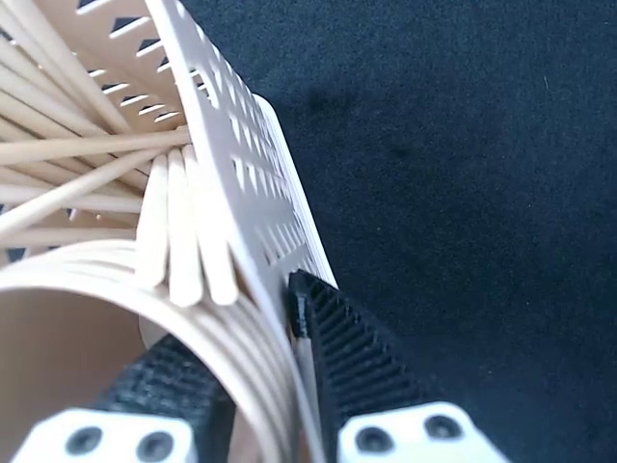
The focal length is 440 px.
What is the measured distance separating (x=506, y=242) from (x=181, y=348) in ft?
0.55

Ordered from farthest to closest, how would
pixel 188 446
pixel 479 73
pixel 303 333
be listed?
pixel 479 73 → pixel 303 333 → pixel 188 446

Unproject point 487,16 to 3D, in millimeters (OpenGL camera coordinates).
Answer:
(82, 93, -195)

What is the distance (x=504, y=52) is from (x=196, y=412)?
195 mm

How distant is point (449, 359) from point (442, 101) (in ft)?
0.40

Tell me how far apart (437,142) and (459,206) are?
0.03m

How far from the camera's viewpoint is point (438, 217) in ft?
0.68

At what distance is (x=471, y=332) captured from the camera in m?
0.21

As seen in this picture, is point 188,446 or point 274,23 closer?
point 188,446

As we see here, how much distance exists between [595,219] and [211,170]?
0.612 ft

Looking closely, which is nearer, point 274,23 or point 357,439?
point 357,439

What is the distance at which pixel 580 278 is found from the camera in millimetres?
206

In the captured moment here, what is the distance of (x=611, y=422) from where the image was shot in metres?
0.21

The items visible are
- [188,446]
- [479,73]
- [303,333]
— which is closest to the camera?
[188,446]

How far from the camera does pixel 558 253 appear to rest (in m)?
0.20

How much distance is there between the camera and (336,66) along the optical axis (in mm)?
203

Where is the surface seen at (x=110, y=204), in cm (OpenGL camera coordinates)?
(-6.5, 0.7, -14.7)

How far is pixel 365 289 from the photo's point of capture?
21.3 centimetres

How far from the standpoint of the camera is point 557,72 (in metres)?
0.20

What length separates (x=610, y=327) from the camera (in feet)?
0.68

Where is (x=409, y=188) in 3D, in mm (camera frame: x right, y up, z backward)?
(50, 18, -206)

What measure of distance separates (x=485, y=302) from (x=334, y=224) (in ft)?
0.27

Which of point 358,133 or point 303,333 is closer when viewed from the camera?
point 303,333
